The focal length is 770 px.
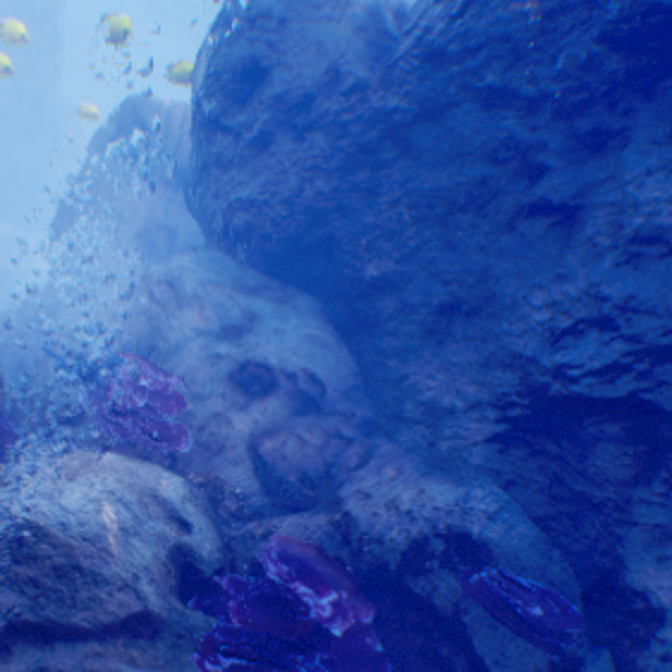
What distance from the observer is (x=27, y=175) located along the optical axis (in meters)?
36.2

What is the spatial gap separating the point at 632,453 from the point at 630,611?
1.17 m

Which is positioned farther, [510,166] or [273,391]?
[273,391]

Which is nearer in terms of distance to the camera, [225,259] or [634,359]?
[634,359]

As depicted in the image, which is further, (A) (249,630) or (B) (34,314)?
(B) (34,314)

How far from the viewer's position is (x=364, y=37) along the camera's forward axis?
925cm

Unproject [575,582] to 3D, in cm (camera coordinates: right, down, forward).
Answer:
(184, 196, 626)

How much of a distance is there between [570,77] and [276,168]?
126 inches

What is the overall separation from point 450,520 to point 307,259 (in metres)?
3.89

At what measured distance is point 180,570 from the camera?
19.7 feet

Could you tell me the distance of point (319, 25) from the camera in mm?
9516

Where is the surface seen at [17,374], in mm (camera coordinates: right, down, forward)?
(-4949, 539, 11419)

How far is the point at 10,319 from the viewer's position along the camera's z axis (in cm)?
1370

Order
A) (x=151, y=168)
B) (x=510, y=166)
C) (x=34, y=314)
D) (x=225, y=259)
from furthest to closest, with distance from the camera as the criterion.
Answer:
(x=151, y=168)
(x=34, y=314)
(x=225, y=259)
(x=510, y=166)

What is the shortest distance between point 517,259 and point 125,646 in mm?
4715

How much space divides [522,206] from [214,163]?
4292 mm

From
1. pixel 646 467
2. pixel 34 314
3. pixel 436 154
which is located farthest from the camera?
pixel 34 314

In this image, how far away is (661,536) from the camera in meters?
6.03

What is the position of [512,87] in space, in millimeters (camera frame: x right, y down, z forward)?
(1385, -1995, 7609)

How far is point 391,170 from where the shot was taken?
8.46 metres

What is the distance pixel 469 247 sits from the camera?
7.83 metres

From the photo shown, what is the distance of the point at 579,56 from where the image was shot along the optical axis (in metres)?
7.31

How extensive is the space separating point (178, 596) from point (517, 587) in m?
2.69
